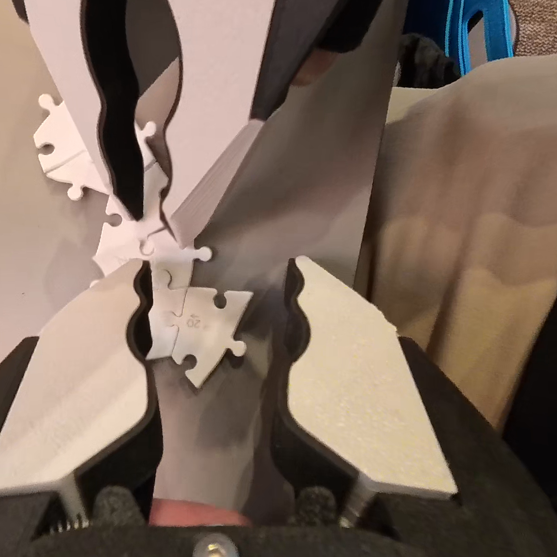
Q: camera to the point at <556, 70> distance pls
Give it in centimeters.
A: 18.1 centimeters
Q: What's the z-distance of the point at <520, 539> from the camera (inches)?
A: 2.3 inches
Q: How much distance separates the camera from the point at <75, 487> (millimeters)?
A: 56 millimeters
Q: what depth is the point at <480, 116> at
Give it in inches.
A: 6.9 inches
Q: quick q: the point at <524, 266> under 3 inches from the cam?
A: no
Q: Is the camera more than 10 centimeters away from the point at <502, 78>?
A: yes
